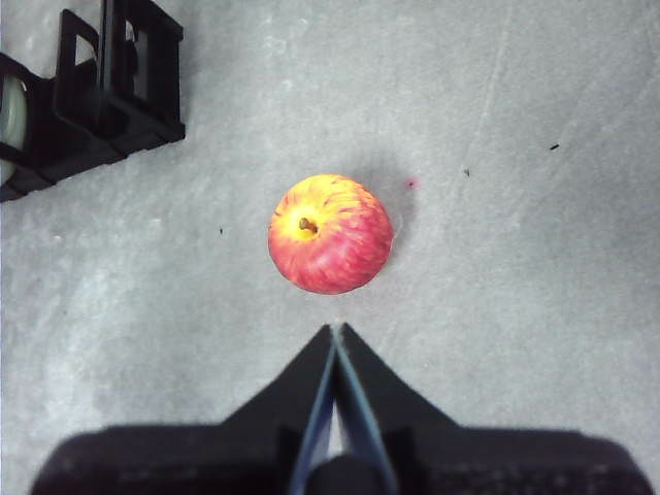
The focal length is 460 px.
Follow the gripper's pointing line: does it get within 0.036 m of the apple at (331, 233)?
Yes
